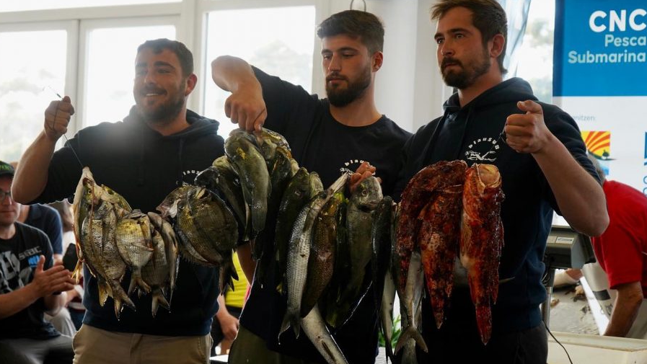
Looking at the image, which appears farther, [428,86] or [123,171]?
[428,86]

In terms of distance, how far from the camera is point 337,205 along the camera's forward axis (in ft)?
6.40

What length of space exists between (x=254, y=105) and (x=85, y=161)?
109 centimetres

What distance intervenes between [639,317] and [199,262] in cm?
261

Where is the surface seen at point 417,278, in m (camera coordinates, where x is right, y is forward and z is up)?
(0.23, 1.88, -0.24)

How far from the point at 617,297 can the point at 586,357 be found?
2.78 feet

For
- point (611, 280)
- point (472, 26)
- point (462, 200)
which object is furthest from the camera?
point (611, 280)

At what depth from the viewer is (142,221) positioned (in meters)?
2.01

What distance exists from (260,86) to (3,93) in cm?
659

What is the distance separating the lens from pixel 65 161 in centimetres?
291

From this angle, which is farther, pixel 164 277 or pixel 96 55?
pixel 96 55

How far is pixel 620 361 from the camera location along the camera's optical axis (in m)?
2.87

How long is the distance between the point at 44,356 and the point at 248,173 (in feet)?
9.42

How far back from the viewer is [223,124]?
6846mm

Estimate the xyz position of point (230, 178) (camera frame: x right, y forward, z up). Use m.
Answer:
(-0.25, 2.04, 0.01)

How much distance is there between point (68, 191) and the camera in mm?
2912

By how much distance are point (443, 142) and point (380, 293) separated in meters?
0.57

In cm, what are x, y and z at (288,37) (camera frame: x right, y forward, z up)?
(-31, 685, 129)

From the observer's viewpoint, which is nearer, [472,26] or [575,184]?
[575,184]

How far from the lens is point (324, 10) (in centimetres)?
640

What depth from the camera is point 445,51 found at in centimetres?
230

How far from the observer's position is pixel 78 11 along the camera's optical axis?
24.6 feet

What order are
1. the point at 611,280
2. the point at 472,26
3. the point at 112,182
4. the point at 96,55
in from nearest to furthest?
the point at 472,26
the point at 112,182
the point at 611,280
the point at 96,55
